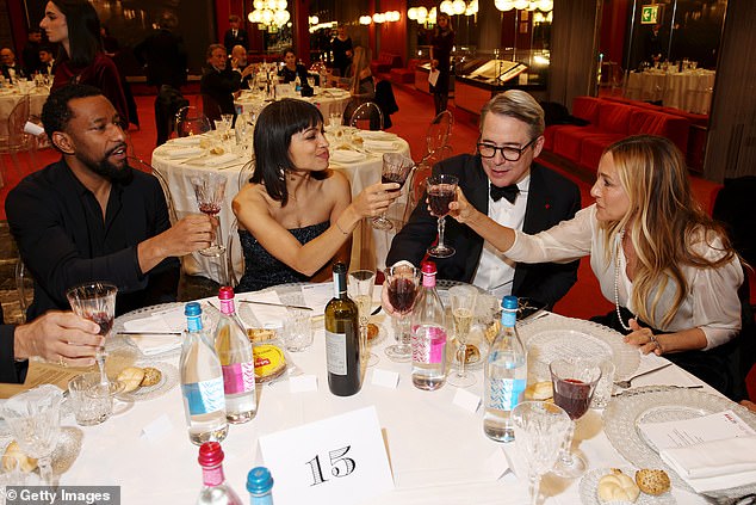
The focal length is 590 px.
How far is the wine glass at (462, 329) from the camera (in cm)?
170.5
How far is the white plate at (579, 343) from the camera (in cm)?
178.1
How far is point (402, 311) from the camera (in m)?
1.729
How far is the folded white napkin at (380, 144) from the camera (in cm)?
516.4
